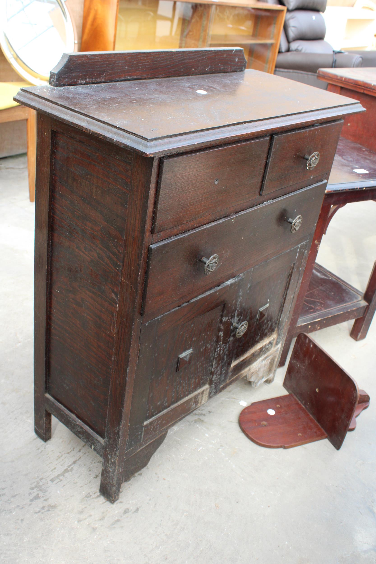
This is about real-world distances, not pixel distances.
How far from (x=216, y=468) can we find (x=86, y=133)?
1.08 metres

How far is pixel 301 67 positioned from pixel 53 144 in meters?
4.26

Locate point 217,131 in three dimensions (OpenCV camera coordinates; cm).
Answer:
(6, -31, 106)

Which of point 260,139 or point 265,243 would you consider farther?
point 265,243

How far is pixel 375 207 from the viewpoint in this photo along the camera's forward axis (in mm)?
3758

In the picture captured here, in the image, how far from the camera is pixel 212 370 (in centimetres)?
155

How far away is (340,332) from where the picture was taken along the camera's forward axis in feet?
7.84

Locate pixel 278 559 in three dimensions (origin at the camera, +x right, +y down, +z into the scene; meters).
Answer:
(0.24, 0.74, 1.37)

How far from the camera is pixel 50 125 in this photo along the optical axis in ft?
3.70

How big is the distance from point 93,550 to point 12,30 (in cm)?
257

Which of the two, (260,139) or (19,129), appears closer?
(260,139)

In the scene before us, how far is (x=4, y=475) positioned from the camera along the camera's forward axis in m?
1.45

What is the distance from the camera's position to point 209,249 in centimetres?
123

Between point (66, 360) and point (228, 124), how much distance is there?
75 centimetres

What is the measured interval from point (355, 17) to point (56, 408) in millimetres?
6763

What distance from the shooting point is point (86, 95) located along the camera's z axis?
113cm

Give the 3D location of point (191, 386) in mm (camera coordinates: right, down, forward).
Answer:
(10, 304, 1491)

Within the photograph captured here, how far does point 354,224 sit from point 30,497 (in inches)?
106

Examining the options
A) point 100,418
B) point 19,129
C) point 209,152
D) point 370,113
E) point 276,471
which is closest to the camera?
point 209,152

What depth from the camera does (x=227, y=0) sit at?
12.4 ft

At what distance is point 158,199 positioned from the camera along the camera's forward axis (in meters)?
1.00

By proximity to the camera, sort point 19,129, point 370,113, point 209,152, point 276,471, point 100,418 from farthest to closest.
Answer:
point 19,129 > point 370,113 > point 276,471 > point 100,418 > point 209,152

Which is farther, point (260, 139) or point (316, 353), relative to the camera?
point (316, 353)
